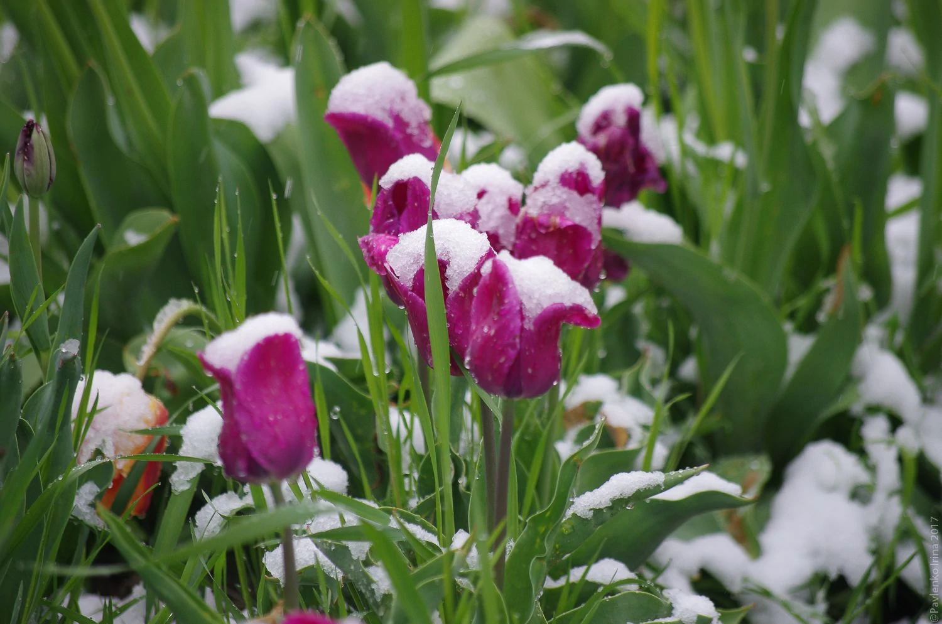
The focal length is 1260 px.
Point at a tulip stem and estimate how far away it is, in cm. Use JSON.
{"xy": [504, 486], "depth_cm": 45.0}
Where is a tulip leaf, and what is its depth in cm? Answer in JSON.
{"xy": [325, 162], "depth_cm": 62.0}
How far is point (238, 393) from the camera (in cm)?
38.2
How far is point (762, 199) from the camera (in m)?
0.63
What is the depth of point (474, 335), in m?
0.42
